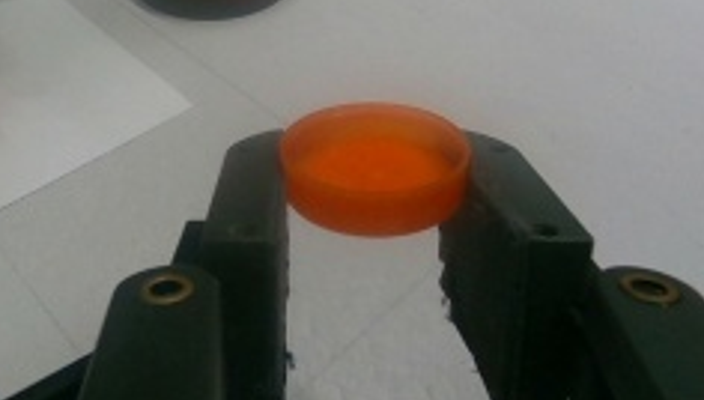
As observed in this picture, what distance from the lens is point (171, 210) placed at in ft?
0.602

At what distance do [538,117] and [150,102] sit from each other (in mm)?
131

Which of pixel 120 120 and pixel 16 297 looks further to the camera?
pixel 120 120

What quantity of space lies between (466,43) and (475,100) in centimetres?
3.4

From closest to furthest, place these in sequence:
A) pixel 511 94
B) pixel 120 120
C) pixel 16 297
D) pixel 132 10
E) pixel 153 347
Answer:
pixel 153 347 → pixel 16 297 → pixel 120 120 → pixel 511 94 → pixel 132 10

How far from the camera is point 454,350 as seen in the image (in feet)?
0.530

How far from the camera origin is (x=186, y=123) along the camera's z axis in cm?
20.8

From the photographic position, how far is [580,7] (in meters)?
0.271

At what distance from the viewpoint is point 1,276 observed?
0.165 meters

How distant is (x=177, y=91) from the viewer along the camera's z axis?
219 millimetres

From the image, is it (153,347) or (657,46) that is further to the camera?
(657,46)

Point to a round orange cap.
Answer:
(374, 162)

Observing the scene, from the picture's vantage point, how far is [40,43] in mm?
232

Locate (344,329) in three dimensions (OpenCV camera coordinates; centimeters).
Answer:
(-0.2, 3.2, 16.3)

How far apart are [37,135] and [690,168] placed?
0.207 meters

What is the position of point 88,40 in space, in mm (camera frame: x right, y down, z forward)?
(-100, -60, 235)

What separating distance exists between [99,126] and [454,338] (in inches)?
5.03

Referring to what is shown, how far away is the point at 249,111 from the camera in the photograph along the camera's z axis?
21.5 centimetres
